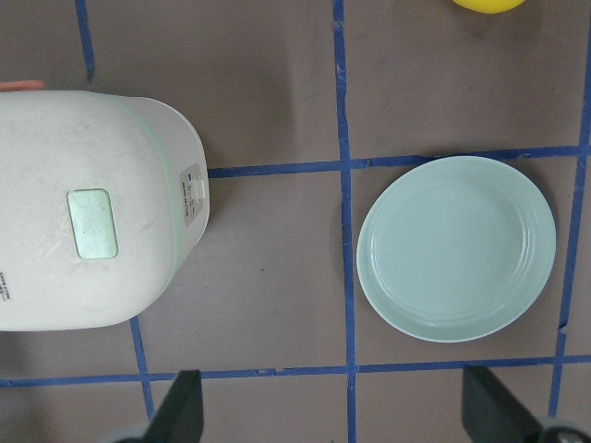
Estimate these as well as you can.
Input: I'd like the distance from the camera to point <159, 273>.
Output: 28.8 cm
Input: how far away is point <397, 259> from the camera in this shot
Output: 45.1 cm
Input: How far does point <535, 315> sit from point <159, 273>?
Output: 40.9 cm
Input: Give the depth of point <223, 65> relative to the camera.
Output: 41.2 cm
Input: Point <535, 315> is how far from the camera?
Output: 47.5 cm
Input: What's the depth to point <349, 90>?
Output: 41.5 cm
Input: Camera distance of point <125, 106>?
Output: 28.2 cm
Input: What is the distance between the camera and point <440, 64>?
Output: 40.7 cm
